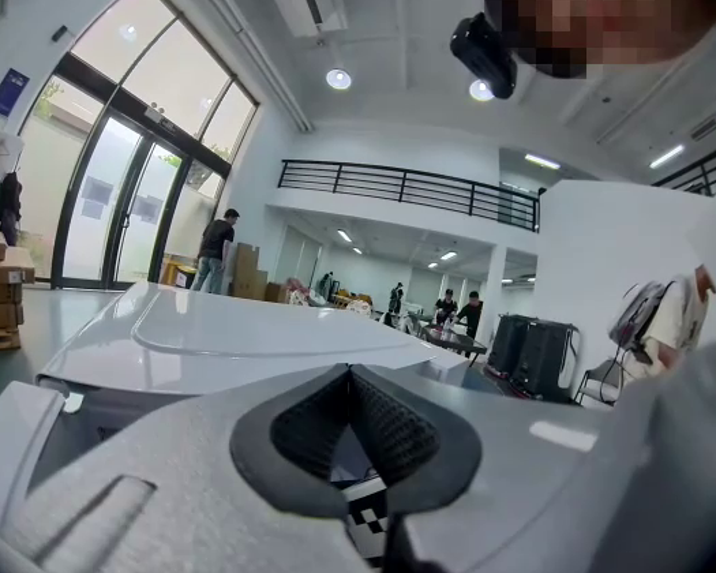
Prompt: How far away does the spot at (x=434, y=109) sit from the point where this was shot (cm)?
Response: Looks like 353.1 centimeters.

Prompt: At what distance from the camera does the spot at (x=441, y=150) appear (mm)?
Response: It's about 3711 millimeters away.

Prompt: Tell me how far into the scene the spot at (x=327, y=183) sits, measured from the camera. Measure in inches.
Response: Looks like 164.1 inches.

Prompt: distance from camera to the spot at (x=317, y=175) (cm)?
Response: 420.8 centimeters, roughly.

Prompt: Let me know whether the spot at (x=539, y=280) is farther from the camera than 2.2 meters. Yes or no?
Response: Yes.

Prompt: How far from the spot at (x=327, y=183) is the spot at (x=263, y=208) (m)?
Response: Roughly 1.550 meters in a straight line.

